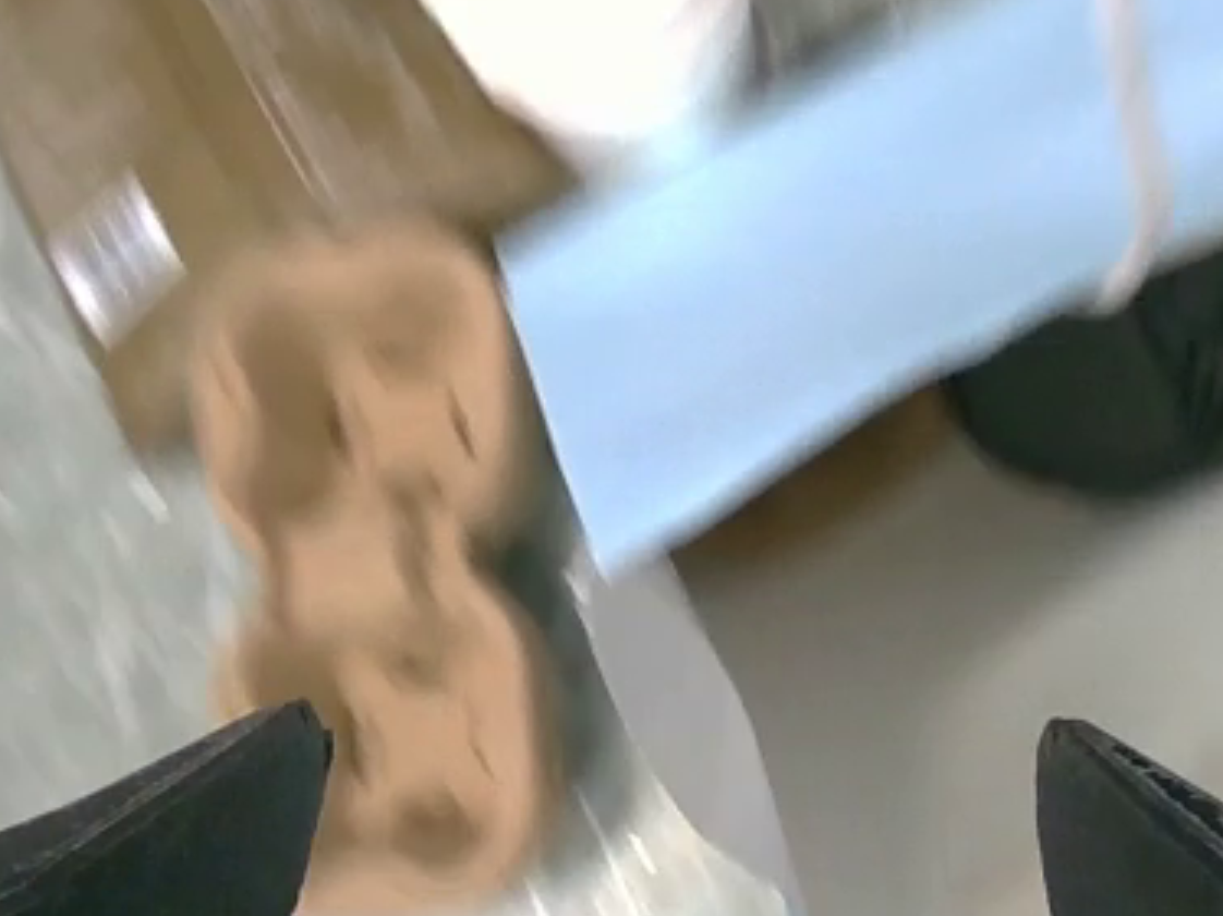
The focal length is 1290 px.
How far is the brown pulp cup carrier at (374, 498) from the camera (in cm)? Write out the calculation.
True size ≈ 21.8 cm
Edges: (322, 238), (458, 908)
Size in the image = √((458 - 322)² + (908 - 238)²) = 684 px
Distance = focal length × true size / size in the image = 1290 × 21.8 / 684 = 41.1 cm
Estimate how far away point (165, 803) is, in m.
0.109
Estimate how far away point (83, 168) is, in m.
0.482
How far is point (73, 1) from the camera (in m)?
0.496
